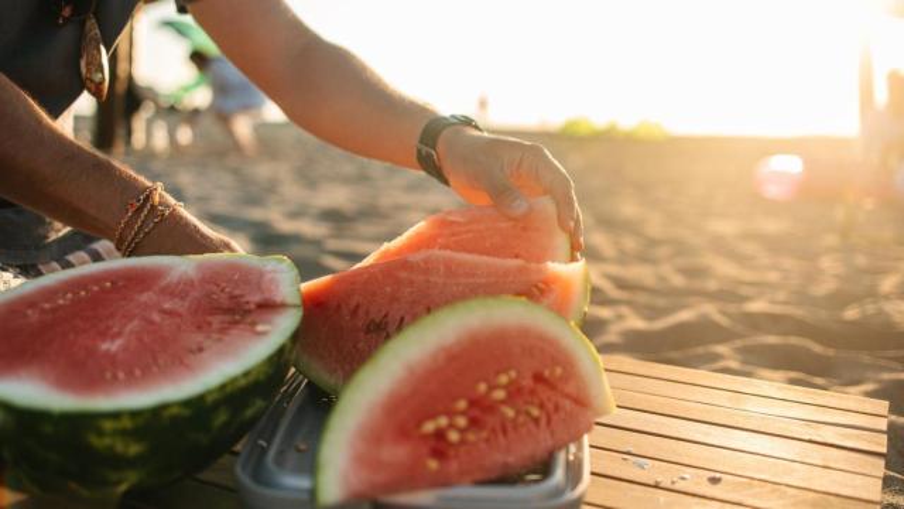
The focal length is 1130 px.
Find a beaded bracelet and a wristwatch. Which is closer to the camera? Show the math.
Beaded bracelet: at (141, 222), depth: about 87.8 cm
Wristwatch: at (434, 137), depth: about 104.5 cm
Depths: 87.8 < 104.5
Closer to the camera: beaded bracelet
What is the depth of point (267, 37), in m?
1.152
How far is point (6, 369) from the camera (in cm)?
69.6
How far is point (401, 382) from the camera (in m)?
0.700
